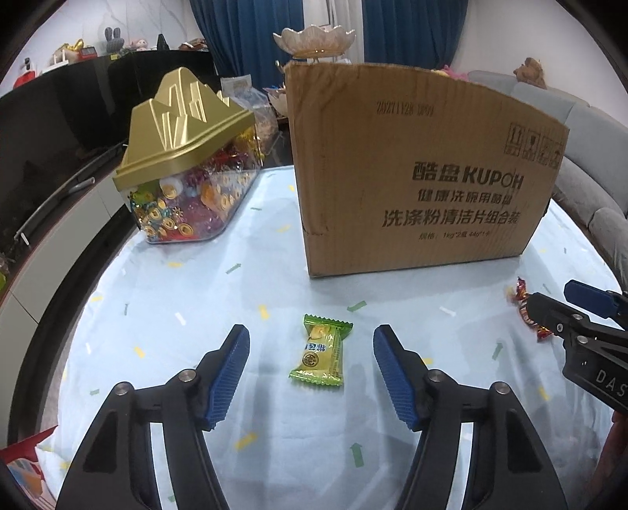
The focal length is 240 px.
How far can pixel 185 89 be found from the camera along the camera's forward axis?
7.48 inches

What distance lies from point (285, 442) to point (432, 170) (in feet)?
0.58

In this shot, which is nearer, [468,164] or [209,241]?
[468,164]

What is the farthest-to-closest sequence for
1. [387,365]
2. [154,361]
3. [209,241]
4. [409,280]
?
[209,241] → [409,280] → [154,361] → [387,365]

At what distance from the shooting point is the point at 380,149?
116 millimetres

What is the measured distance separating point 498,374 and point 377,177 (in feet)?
0.51

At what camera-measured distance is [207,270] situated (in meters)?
0.21

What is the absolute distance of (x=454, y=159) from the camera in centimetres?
11.8

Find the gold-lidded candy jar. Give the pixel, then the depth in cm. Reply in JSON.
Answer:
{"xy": [188, 165], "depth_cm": 17.9}

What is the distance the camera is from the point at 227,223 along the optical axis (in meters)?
0.25

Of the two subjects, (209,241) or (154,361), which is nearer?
(154,361)

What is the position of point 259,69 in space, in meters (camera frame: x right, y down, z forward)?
(-0.523, -1.994, 1.797)

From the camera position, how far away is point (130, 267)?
8.60 inches

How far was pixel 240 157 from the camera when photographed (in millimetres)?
278

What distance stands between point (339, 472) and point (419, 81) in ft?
0.68

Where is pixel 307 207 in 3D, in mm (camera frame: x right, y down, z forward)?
(-3, -36, 143)

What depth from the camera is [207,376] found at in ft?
0.24

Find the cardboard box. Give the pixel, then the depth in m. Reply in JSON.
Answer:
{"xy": [412, 188], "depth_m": 0.134}

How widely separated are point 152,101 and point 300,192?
0.19 m
